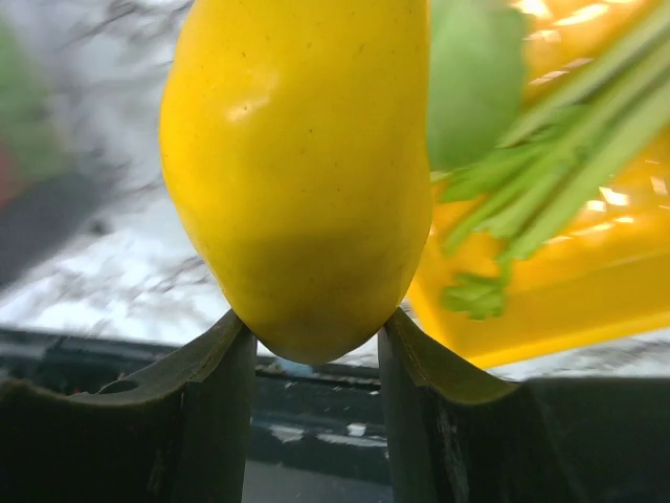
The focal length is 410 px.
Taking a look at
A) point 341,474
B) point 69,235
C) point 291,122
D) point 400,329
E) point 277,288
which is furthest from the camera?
point 341,474

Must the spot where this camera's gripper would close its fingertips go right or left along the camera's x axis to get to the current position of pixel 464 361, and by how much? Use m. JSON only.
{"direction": "right", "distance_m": 0.033}

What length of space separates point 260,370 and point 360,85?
1.301 feet

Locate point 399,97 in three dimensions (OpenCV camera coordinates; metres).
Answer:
(0.010, -0.025, 0.066)

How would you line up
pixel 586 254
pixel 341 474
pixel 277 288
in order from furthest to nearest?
pixel 341 474
pixel 586 254
pixel 277 288

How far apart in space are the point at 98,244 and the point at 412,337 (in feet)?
1.30

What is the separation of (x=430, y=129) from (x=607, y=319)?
0.518ft

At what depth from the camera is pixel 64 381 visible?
49.8 centimetres

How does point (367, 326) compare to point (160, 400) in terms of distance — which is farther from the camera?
point (367, 326)

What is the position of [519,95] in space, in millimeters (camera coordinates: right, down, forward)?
(89, -77, 199)

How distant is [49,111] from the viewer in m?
0.35

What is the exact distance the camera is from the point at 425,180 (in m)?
0.09

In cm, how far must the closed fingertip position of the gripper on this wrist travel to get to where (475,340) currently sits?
16.8

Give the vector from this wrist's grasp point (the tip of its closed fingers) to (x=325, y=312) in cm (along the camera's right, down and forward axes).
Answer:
(0.3, -0.6, -5.6)

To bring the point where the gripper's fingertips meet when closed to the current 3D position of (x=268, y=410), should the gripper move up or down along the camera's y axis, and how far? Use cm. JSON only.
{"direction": "down", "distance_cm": 14.5}

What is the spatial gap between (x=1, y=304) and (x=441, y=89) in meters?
0.56

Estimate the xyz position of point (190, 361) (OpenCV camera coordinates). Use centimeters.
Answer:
(-3.2, 2.4, 9.0)

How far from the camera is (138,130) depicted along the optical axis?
33.8cm

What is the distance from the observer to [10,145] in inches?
15.07

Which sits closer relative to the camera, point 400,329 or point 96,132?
point 400,329

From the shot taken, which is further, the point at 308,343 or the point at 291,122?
the point at 308,343

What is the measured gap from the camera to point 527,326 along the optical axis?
27.0 centimetres

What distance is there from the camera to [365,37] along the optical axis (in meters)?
0.06

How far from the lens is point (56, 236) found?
416 millimetres

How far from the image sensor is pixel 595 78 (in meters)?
0.22

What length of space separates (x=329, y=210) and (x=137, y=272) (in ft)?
1.27

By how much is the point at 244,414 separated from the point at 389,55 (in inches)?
3.88
